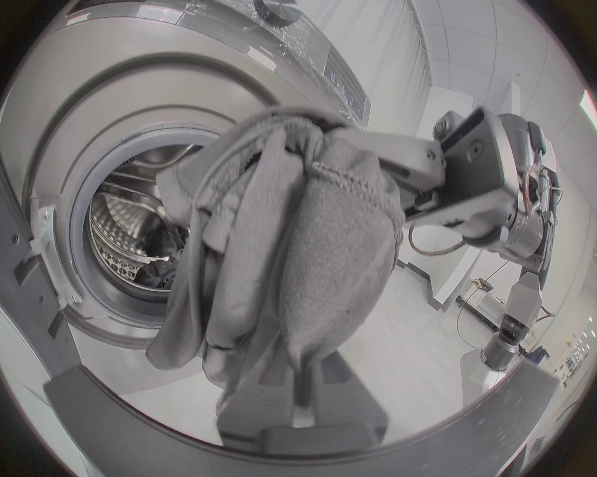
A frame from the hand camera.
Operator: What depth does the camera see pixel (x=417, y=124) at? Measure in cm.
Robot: 161.1 centimetres
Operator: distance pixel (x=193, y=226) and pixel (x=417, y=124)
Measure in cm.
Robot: 276.5 centimetres
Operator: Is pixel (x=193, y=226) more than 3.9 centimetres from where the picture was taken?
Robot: yes
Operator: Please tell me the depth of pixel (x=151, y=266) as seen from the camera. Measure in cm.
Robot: 35.6 centimetres
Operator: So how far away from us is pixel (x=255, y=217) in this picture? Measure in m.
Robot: 0.064 metres
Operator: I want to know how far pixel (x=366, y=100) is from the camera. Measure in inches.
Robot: 10.5 inches
